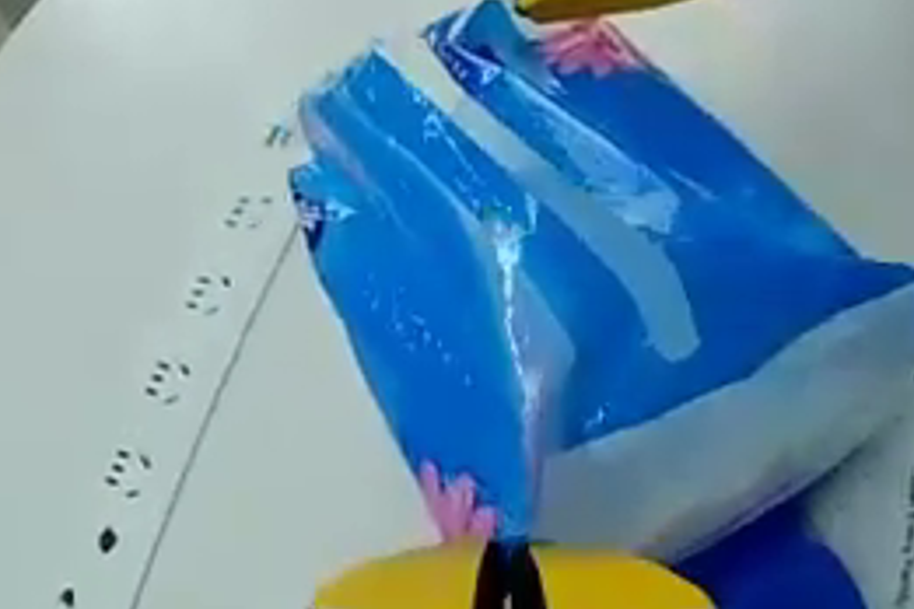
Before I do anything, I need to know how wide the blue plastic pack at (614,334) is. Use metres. It measures about 0.086 m.
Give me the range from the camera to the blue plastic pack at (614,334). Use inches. Around 4.5 in.
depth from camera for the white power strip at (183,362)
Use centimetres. I'd estimate 28.2 cm.
